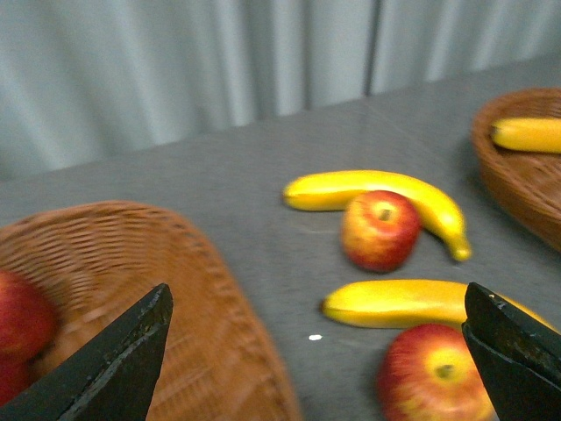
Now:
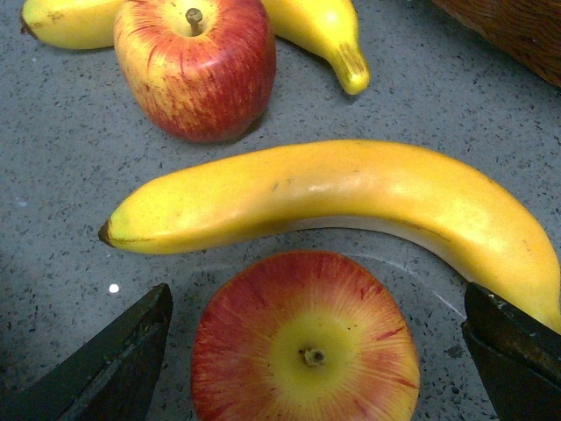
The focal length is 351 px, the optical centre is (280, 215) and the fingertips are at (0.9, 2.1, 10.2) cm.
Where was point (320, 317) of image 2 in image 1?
[450, 352]
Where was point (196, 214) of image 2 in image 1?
[376, 304]
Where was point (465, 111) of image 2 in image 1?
[532, 283]
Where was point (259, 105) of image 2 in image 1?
[408, 257]
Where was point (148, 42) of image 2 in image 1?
[365, 220]
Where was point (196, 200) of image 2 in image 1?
[377, 296]
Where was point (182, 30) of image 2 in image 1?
[381, 217]
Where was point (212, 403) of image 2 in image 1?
[402, 372]
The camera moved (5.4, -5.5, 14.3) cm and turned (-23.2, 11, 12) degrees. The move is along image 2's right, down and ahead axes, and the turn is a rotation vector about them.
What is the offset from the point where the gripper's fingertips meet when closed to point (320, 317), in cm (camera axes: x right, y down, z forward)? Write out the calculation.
Same point in image 1: (450, 352)
Lens distortion: small
With the camera's turn undone = (450, 352) rotated by (23.2, -11, -12) degrees = (374, 173)
Parallax in y = 173 - 317 = -144 px
Pixels from centre = 173 - 215 = -42 px
Depth = (focal length * move down - pixels from centre * move ahead) / parallax = (351 * (-5.5) - (-42) * 14.3) / (-144) = (-1930.5 - (-600.6)) / (-144) = -1329.9 / (-144) = 9.2 cm
Right of the camera = (x - centre x) * depth / focal length = (320 - 280) * 9.2 / 351 = 1.0 cm
Down from the camera = (y - centre y) * depth / focal length = (317 - 215) * 9.2 / 351 = 2.7 cm
Offset = (right, down, depth) - fingertips = (1.0, 2.7, 9.2) - (0.9, 2.1, 10.2) = (0.1, 0.6, -1.0) cm
Between the fingers? yes
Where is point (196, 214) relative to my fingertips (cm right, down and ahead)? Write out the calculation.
Same point in image 1: (376, 304)
Lens distortion: small
With the camera's turn undone = (376, 304) rotated by (23.2, -11, -12) degrees = (306, 146)
Parallax in x = 306 - 196 = 110 px
Pixels from centre = 306 - 280 = 26 px
Depth = (focal length * move right - pixels from centre * move ahead) / parallax = (351 * 5.4 - 26 * 14.3) / 110 = (1895.4 - 371.8) / 110 = 1523.6 / 110 = 13.9 cm
Right of the camera = (x - centre x) * depth / focal length = (196 - 280) * 13.9 / 351 = -3.3 cm
Down from the camera = (y - centre y) * depth / focal length = (214 - 215) * 13.9 / 351 = 0.0 cm
Offset = (right, down, depth) - fingertips = (-3.3, 0.0, 13.9) - (0.9, 2.1, 10.2) = (-4.2, -2.1, 3.7) cm
Between the fingers? no
